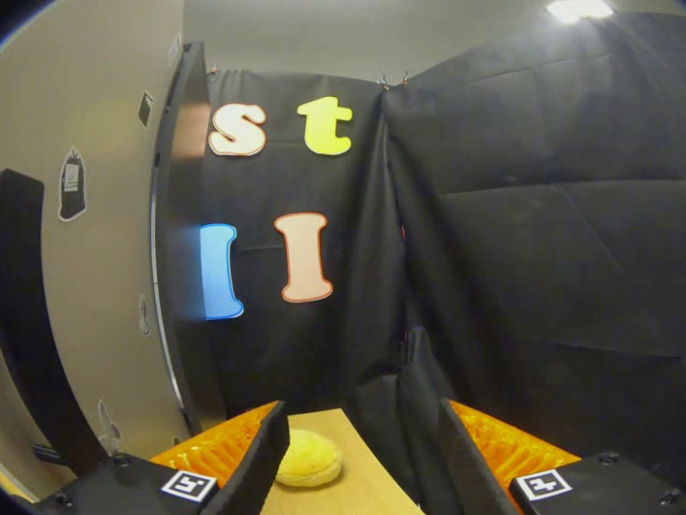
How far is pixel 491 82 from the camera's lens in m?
0.65

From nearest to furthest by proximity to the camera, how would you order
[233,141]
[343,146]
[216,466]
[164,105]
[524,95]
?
[216,466], [164,105], [524,95], [233,141], [343,146]

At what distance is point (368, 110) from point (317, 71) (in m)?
0.30

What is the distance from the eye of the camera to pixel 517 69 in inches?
22.54

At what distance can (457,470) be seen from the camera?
88 millimetres

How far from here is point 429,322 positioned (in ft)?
2.97

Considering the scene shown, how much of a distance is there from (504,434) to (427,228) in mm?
811

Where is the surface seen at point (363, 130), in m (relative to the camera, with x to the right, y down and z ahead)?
(0.068, -0.524, 1.037)

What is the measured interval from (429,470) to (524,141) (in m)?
1.08

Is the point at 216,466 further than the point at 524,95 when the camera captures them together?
No

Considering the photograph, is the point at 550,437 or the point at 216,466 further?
the point at 550,437

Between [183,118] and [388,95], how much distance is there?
93.1 cm

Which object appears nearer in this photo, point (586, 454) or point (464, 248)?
point (586, 454)

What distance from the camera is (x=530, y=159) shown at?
0.56 m

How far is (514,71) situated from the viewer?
584 mm

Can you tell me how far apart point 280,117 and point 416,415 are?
47.10 inches

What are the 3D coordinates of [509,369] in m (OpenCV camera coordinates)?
(0.379, 0.287, 0.592)

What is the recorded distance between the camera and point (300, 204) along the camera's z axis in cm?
94.4

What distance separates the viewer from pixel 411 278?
0.97 metres

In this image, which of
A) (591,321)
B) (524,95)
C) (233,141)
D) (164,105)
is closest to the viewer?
(164,105)

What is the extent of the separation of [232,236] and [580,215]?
0.82m

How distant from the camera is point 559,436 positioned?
17.10 inches

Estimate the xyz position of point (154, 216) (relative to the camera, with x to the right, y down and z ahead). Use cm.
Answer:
(-23.4, -6.0, 33.0)
